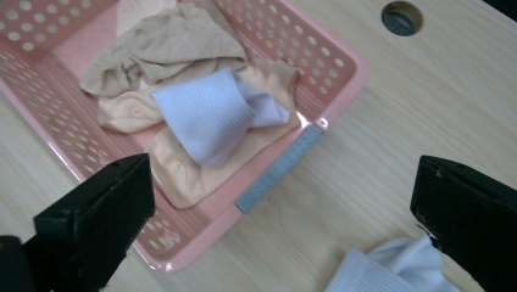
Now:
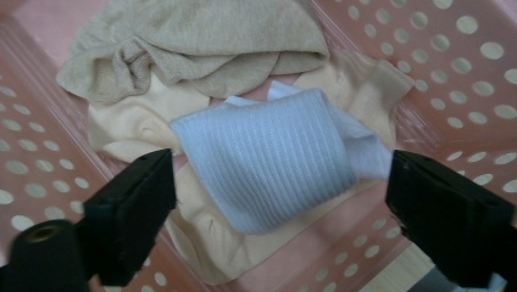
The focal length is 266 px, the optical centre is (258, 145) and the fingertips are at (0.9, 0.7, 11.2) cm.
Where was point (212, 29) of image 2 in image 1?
[176, 48]
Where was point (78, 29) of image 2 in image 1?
[94, 56]
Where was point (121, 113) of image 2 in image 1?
[120, 103]
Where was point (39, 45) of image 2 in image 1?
[68, 68]
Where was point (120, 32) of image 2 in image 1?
[120, 55]
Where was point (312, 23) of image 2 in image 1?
[236, 42]
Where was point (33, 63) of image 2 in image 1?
[64, 79]
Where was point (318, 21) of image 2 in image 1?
[240, 41]
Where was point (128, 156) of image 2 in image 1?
[124, 126]
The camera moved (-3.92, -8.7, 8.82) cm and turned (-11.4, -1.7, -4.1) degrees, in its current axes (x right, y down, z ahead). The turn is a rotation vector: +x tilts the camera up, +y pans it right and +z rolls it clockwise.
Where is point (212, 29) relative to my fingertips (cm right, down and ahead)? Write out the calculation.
Same point in image 1: (176, 48)
Lens distortion: small
Corrected for the turn = (176, 48) rotated by (11.4, 1.7, 4.1) degrees = (186, -22)
Shift in y = -22 - 29 = -51 px
Pixels from centre = -22 - 145 = -167 px
Depth = (focal length · move down - pixels from centre · move ahead) / shift = (266 · (-8.7) - (-167) · 8.82) / (-51) = (-2314.2 - (-1472.94)) / (-51) = -841.26 / (-51) = 16.5 cm
Right of the camera = (x - centre x) · depth / focal length = (212 - 258) · 16.5 / 266 = -2.9 cm
Down from the camera = (y - centre y) · depth / focal length = (29 - 145) · 16.5 / 266 = -7.2 cm
From the fingertips = (right, down, depth) - fingertips = (-2.9, -7.2, 16.5) - (0.9, 0.7, 11.2) = (-3.8, -7.9, 5.3) cm
Is that point where the fingertips would close? no
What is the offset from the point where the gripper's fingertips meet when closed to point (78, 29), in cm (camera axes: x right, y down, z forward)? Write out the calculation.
Same point in image 1: (94, 56)
Lens distortion: small
Corrected for the turn = (94, 56) rotated by (11.4, 1.7, 4.1) degrees = (99, -18)
Shift in y = -18 - 29 = -47 px
Pixels from centre = -18 - 145 = -163 px
Depth = (focal length · move down - pixels from centre · move ahead) / shift = (266 · (-8.7) - (-163) · 8.82) / (-47) = (-2314.2 - (-1437.66)) / (-47) = -876.54 / (-47) = 18.6 cm
Right of the camera ≈ -12.7 cm
Down from the camera ≈ -8.2 cm
From the fingertips = (right, down, depth) - fingertips = (-12.7, -8.2, 18.6) - (0.9, 0.7, 11.2) = (-13.6, -8.9, 7.4) cm
Is that point where the fingertips would close? no
